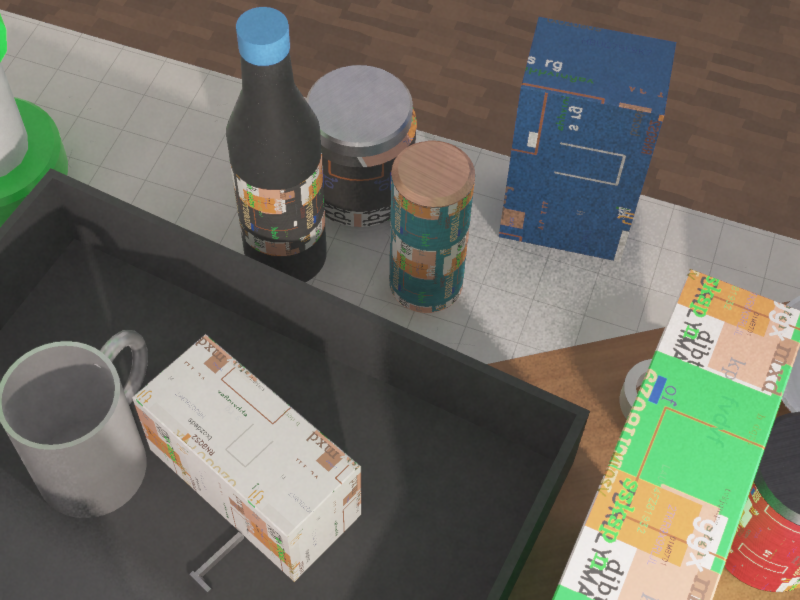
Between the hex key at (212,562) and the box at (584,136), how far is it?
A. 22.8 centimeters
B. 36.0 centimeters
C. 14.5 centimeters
B. 36.0 centimeters
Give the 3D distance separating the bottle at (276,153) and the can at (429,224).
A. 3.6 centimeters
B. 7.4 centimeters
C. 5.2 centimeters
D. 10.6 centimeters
D. 10.6 centimeters
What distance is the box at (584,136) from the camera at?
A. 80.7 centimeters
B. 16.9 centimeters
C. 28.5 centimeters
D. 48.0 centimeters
A. 80.7 centimeters
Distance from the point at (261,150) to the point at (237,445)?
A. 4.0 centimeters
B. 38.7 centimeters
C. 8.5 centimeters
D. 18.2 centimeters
D. 18.2 centimeters
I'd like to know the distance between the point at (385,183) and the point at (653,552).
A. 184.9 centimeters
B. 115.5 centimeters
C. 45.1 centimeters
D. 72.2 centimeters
C. 45.1 centimeters
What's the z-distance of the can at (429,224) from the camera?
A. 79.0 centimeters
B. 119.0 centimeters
A. 79.0 centimeters
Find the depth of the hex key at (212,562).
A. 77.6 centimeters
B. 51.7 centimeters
A. 77.6 centimeters
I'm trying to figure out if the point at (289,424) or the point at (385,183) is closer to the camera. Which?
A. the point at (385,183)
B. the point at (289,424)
B. the point at (289,424)
